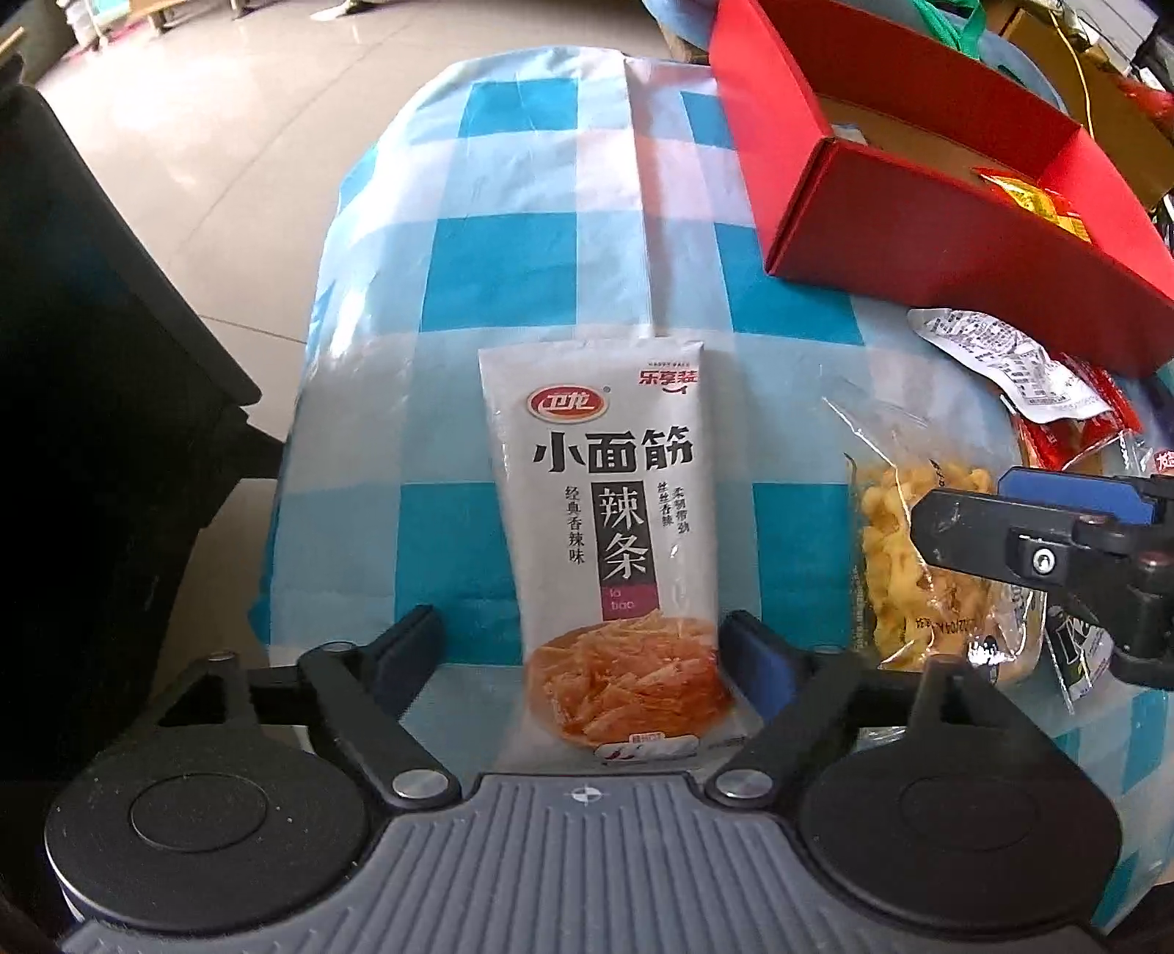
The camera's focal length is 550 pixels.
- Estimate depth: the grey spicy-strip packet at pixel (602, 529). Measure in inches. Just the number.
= 6.2
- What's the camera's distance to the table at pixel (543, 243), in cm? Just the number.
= 19.5
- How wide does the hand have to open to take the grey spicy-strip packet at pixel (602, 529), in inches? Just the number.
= 2.4
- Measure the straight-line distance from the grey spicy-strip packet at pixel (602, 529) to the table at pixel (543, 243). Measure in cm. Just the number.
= 11.5
